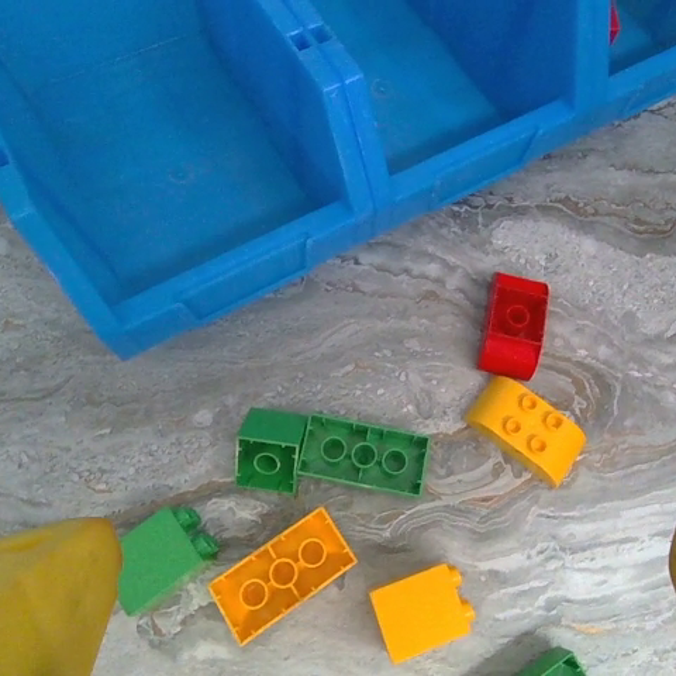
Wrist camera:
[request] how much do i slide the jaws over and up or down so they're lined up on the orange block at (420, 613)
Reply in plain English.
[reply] Needs 1.4 centimetres right and 14.8 centimetres down to point at the orange block at (420, 613).
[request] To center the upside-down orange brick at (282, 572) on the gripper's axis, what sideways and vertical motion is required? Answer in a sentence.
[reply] To center the upside-down orange brick at (282, 572) on the tool axis, the gripper moves 5.2 centimetres left and 14.3 centimetres down.
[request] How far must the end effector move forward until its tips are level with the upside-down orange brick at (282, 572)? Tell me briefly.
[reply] Roughly 12.0 centimetres.
